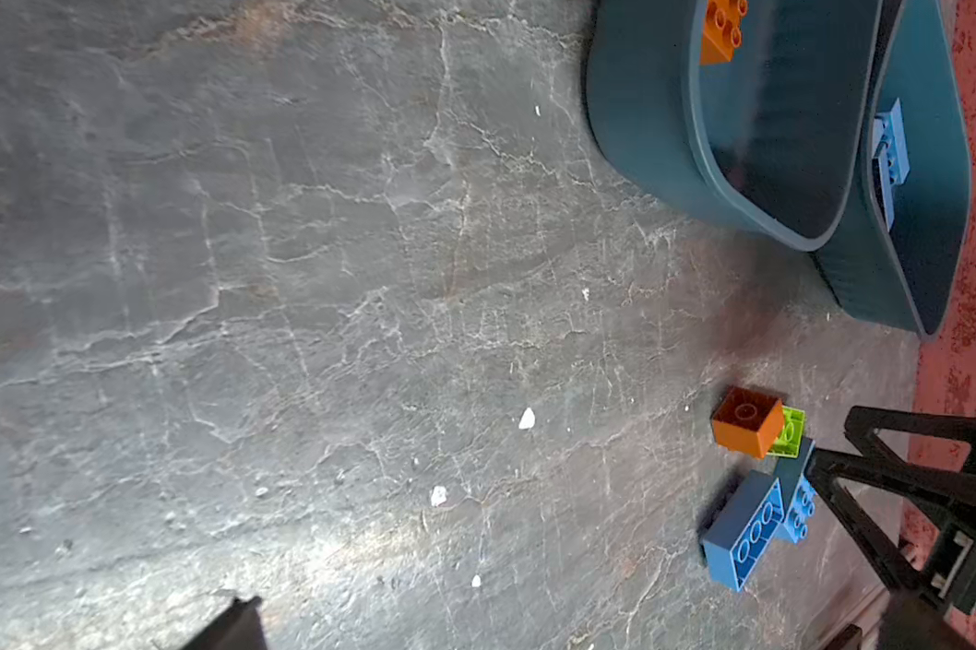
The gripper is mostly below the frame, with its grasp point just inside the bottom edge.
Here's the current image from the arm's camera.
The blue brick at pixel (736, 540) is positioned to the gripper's right.
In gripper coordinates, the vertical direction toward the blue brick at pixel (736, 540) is down.
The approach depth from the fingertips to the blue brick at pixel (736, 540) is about 200 millimetres.
